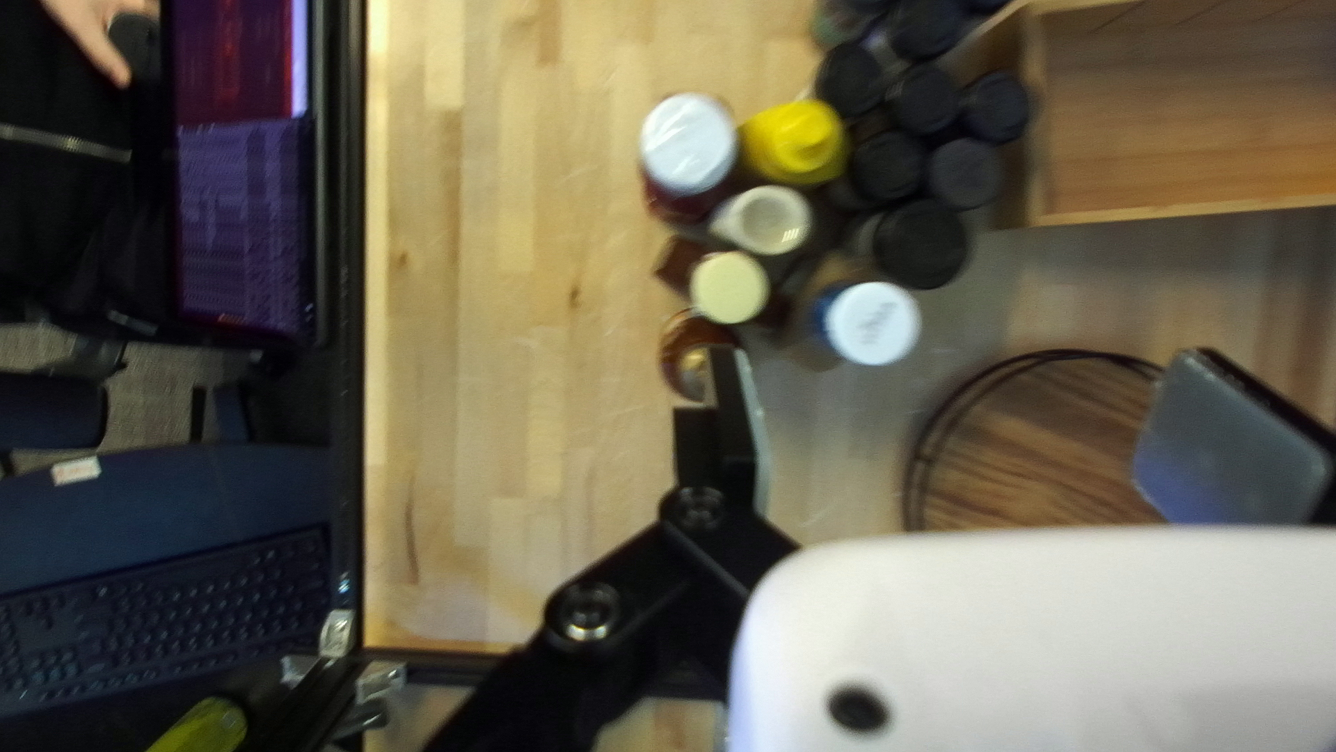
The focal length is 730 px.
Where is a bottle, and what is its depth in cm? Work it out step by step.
Position in the image: (689, 134)
Edge pixels: (640, 158), (736, 158)
Size in the image = 736 - 640 = 96 px
Real size ≈ 5.4 cm
Depth = focal length * real size / size in the image = 730 * 5.4 / 96 = 41.1 cm
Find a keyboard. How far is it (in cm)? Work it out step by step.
Position in the image: (183, 617)
Edge pixels: (150, 565), (173, 679)
Size in the image = sqrt((173 - 150)^2 + (679 - 565)^2) = 116 px
Real size ≈ 12.9 cm
Depth = focal length * real size / size in the image = 730 * 12.9 / 116 = 81.2 cm
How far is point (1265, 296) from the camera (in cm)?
56.3
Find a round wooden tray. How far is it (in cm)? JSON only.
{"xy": [1027, 439], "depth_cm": 55.2}
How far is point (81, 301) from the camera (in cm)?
82.1
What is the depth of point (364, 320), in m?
0.575
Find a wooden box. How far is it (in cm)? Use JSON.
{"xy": [1180, 84], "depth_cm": 53.8}
